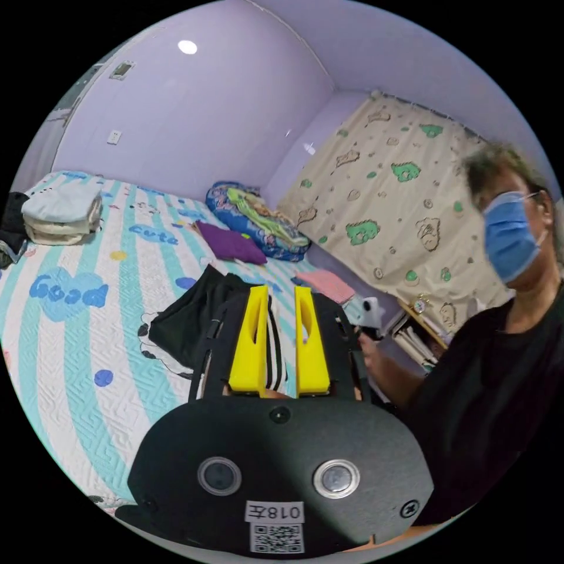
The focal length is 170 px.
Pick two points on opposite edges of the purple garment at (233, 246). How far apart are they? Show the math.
Real size ≈ 41.9 cm
Edges: (203, 238), (266, 256)
Size in pixels = √((266 - 203)² + (256 - 238)²) = 66 px
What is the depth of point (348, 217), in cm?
140.2
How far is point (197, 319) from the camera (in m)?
0.43
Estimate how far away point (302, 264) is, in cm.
173.4
